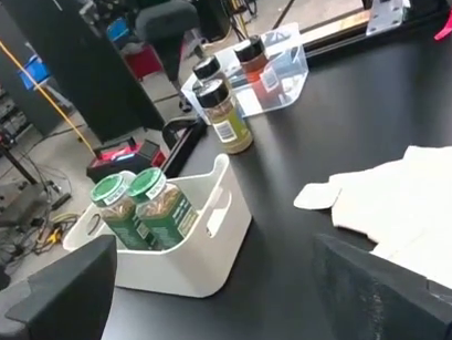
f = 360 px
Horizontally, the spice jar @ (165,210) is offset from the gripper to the left.
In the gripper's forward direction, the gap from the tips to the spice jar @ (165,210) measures 242 millimetres.
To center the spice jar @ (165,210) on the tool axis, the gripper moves 29 millimetres left and 95 millimetres down.
